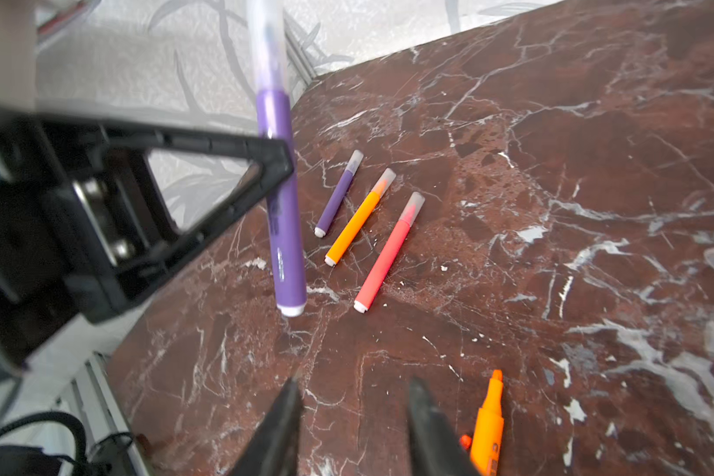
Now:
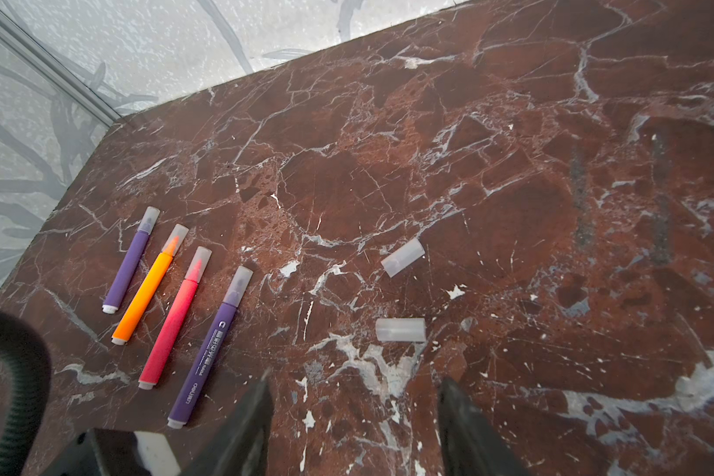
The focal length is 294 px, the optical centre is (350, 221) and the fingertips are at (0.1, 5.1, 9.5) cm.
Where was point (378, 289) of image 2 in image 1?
[695, 285]
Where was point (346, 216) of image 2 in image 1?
[623, 187]
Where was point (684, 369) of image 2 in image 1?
out of view
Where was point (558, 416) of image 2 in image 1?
out of view
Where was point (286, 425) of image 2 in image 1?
[538, 404]
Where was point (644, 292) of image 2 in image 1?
out of view
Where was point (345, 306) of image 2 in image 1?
[631, 294]
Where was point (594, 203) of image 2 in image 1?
out of view
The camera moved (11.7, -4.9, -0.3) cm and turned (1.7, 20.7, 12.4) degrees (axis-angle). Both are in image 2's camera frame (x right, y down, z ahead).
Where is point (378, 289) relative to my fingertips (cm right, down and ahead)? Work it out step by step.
Same point in image 1: (695, 285)
Lens distortion: small
Without the rotation = (695, 285) rotated by (-1.7, -20.7, -12.4) degrees = (517, 230)
Disparity in x = 517 − 378 = 139 px
Pixels from centre = 517 − 350 = 167 px
Depth = (focal length × move right − pixels from centre × move ahead) / disparity = (294 × 11.7 − 167 × (-0.3)) / 139 = (3439.8 − (-50.1)) / 139 = 3489.9 / 139 = 25.1 cm
Right of the camera ≈ 2.4 cm
Down from the camera ≈ 5.4 cm
Offset = (right, down, depth) − fingertips = (2.4, 5.4, 25.1) − (0.1, 5.1, 9.5) = (2.3, 0.3, 15.6) cm
If I closed now, would that point be between the fingertips? no
